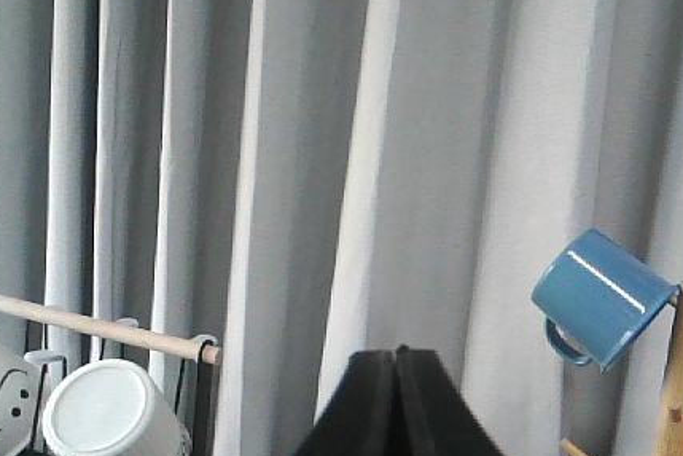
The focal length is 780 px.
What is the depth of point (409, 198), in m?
0.691
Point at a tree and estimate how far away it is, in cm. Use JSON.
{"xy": [677, 428], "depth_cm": 49.0}
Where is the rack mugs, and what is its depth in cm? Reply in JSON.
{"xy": [118, 444], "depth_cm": 52.3}
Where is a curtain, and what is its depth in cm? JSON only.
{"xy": [365, 91], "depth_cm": 66.1}
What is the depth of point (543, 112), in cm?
63.5
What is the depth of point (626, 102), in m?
0.638
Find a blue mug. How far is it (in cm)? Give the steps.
Position in the image: (602, 295)
Edges: (554, 260), (637, 336)
Size in pixels = sqrt((637 - 554)**2 + (336 - 260)**2) = 113 px
Physical size ~ 7.0 cm
Depth = focal length * physical size / size in pixels = 780 * 7.0 / 113 = 48.3 cm
